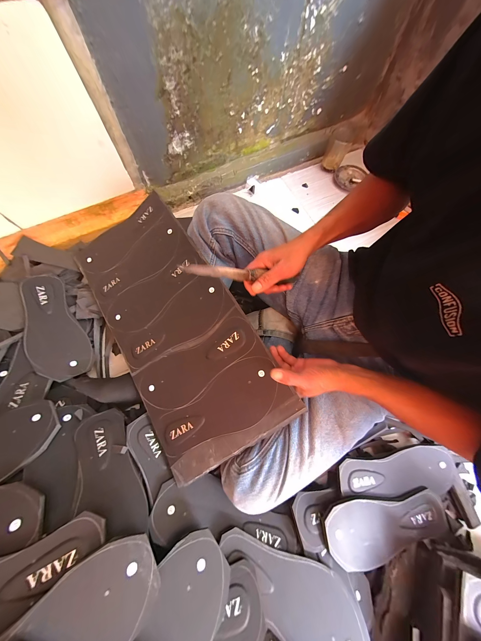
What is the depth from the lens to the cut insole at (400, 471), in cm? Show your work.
Edges: (339, 473), (457, 470)
True size parallel to the image plane ≈ 23.8 cm
Apparent size = √((457 − 339)² + (473 − 470)²) = 118 px
Focal length ≈ 200 px
Depth = focal length × true size / apparent size = 200 × 23.8 / 118 = 40.3 cm
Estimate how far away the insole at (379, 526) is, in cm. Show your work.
Edges: (327, 546), (443, 507)
True size parallel to the image plane ≈ 22.6 cm
Apparent size = √((443 − 327)² + (546 − 507)²) = 122 px
Depth = focal length × true size / apparent size = 200 × 22.6 / 122 = 37.0 cm
